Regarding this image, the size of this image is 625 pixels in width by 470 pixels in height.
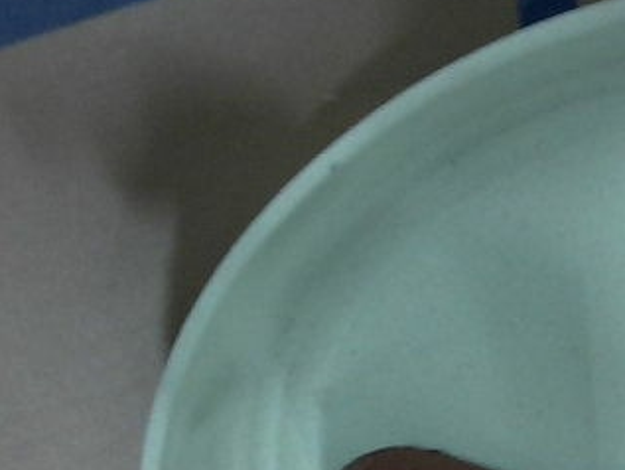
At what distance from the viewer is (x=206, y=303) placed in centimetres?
14.1

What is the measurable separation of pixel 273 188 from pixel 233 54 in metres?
0.024

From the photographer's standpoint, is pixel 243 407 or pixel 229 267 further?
pixel 243 407

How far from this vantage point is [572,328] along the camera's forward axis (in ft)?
0.564

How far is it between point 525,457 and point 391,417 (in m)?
0.031

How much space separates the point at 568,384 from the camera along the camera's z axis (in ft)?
0.583

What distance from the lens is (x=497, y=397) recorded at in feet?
0.587

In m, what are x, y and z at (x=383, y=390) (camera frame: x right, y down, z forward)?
(0.014, 0.030, 0.178)

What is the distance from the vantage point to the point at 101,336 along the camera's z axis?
17.6cm

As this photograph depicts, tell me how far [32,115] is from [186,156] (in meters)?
0.025

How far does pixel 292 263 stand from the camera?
0.154 metres

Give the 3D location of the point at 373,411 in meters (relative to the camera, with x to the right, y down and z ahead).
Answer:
(0.012, 0.035, 0.180)

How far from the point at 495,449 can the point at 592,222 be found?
0.054 metres

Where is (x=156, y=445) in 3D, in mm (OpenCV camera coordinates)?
(-26, 35, 154)

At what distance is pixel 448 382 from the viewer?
0.177 meters

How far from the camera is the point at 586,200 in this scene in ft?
0.524

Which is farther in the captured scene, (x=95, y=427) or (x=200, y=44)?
(x=95, y=427)

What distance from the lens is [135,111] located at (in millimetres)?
156

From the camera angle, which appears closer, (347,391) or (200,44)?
(200,44)

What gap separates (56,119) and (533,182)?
81 mm

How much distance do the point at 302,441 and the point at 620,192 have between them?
78 mm
